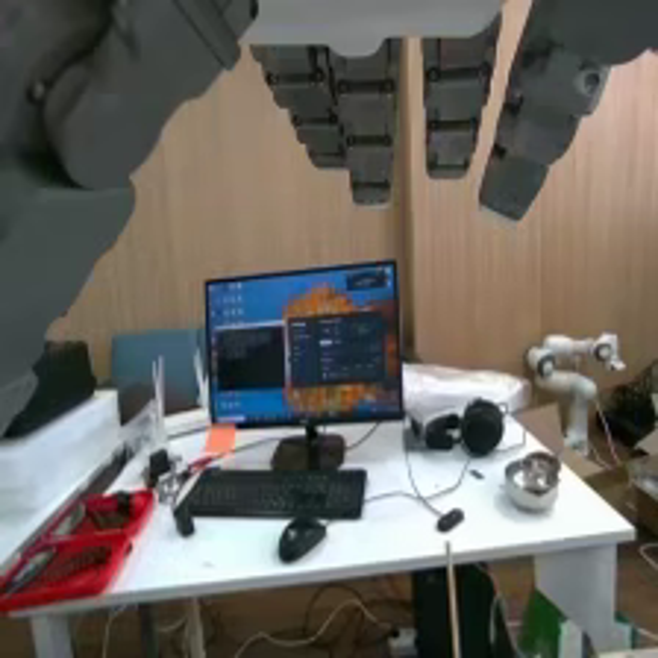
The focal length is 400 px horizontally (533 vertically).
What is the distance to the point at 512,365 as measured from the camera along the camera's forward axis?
267.5 centimetres

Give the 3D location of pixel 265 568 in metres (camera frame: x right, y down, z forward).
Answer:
(-0.129, 0.347, 0.767)

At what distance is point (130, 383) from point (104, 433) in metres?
1.347

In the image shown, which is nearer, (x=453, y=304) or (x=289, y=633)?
(x=289, y=633)

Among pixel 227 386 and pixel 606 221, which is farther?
pixel 606 221

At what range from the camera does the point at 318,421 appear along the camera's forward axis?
3.616ft

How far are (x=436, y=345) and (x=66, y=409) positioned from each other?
2.073 metres

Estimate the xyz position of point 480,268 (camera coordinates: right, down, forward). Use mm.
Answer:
(948, -286, 2596)

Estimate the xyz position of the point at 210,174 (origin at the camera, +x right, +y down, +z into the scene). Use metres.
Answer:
(-0.835, -0.779, 2.717)

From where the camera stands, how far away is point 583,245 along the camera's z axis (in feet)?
8.791

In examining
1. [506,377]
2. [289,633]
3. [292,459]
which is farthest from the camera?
[289,633]

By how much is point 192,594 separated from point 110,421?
74.3 centimetres

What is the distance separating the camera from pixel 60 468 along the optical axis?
3.571 feet

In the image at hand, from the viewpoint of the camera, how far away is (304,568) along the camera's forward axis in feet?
2.486

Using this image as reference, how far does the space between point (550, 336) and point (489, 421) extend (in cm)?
183.1

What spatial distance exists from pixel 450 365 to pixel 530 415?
0.667 m

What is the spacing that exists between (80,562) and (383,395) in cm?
73.4

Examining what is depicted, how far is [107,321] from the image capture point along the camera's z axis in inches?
110.18

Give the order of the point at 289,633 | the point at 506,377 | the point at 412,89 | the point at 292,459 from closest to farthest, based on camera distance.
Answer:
the point at 292,459 < the point at 506,377 < the point at 289,633 < the point at 412,89

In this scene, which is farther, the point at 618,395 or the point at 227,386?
the point at 618,395

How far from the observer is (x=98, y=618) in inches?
69.35

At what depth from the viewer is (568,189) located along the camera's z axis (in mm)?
2636

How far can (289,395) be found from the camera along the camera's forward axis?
111.3 cm
